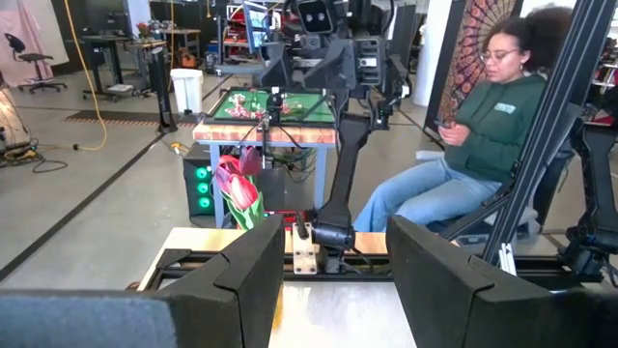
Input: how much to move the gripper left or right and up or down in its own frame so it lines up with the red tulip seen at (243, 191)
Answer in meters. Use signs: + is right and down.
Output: -0.097, 0.099
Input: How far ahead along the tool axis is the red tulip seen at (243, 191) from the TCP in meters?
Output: 0.271
